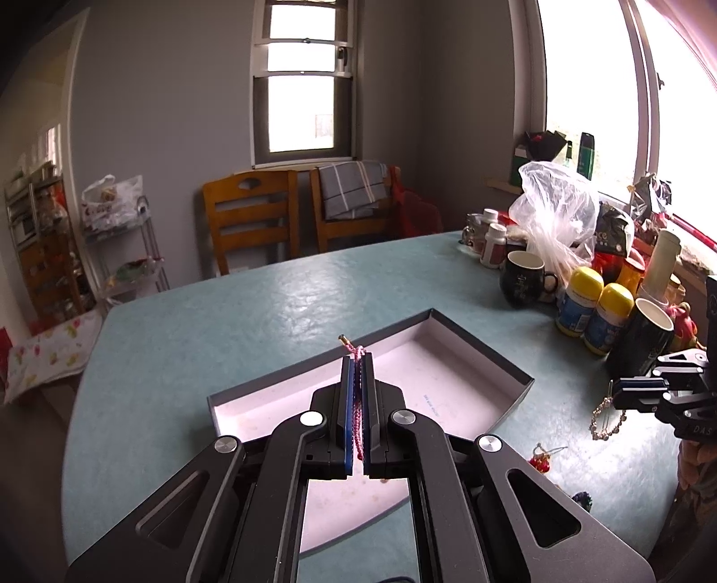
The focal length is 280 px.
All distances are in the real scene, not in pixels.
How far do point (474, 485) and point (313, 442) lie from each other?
50 mm

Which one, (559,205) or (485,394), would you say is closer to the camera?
(485,394)

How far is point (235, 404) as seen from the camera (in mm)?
245

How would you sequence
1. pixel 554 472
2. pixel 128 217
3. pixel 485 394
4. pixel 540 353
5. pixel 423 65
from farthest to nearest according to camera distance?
pixel 423 65 > pixel 128 217 > pixel 540 353 > pixel 485 394 > pixel 554 472

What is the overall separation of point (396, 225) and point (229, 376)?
1.120m

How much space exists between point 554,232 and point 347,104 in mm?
1239

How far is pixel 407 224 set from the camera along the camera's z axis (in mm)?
1225

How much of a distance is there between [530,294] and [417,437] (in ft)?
1.467

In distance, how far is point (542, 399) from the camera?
0.866ft

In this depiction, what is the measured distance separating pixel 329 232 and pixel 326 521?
3.666 ft

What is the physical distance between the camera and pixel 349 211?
115.5 centimetres

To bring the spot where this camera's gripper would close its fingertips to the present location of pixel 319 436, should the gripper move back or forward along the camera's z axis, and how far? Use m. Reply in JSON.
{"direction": "back", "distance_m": 0.055}

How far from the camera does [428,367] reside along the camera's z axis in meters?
0.321

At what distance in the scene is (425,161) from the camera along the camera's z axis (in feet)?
4.397

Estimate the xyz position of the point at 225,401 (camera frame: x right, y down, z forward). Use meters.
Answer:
(-0.133, 0.104, 0.238)

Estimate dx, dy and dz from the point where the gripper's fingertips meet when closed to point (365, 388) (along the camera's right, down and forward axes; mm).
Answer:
(3, -1, -33)

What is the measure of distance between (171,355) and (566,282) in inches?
25.70

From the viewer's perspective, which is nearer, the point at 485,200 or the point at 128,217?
the point at 128,217

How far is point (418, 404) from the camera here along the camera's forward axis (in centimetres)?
27.3

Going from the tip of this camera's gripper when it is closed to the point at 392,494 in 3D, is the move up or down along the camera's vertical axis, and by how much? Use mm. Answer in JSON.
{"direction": "down", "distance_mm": 133}

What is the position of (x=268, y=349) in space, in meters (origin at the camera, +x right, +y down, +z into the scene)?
(-0.121, 0.070, 0.350)

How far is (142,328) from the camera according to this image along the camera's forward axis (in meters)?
0.367

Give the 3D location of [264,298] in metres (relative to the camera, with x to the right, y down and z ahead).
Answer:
(-0.162, 0.003, 0.455)

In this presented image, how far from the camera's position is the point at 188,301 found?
441mm

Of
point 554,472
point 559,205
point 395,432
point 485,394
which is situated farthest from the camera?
point 559,205

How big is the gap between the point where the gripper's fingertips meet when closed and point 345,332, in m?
0.252

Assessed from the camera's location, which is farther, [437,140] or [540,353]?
[437,140]
